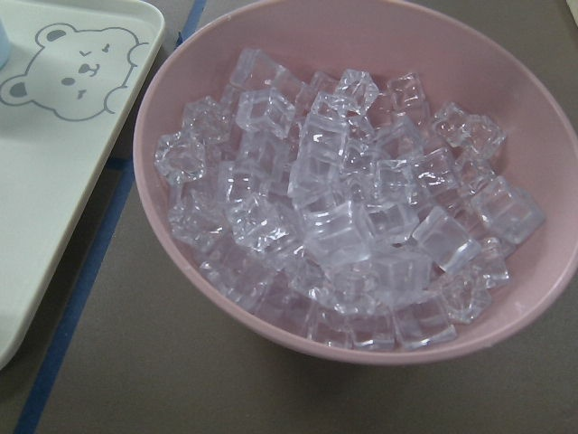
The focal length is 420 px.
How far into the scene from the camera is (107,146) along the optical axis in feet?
0.907

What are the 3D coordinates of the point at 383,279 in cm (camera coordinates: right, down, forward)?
(4.2, 2.7, 18.7)

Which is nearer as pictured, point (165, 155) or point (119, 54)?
point (165, 155)

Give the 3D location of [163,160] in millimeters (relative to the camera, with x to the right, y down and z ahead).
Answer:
(-58, -27, 194)

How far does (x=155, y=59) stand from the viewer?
1.104ft

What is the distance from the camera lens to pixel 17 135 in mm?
289

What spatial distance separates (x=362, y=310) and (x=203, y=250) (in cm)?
7.4

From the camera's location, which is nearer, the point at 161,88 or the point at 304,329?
the point at 304,329

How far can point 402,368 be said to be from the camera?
0.765 feet

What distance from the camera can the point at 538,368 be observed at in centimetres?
23.8

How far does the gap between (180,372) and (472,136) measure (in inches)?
8.17

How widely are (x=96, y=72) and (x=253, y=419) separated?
274mm

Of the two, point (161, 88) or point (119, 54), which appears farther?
point (119, 54)

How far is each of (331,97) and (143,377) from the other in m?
0.187

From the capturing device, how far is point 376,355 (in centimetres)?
14.4

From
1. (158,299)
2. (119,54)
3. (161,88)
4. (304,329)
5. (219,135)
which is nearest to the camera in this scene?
(304,329)

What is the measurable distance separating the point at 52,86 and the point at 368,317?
28.6cm

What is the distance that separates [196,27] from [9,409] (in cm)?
30.5

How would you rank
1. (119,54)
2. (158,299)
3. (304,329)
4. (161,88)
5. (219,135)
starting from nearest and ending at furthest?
(304,329) < (161,88) < (219,135) < (158,299) < (119,54)

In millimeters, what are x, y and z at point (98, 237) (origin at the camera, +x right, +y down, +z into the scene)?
(-117, 11, 258)

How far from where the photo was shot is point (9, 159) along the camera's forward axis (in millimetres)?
278

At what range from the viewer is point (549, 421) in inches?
8.84

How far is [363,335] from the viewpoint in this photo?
0.591 feet
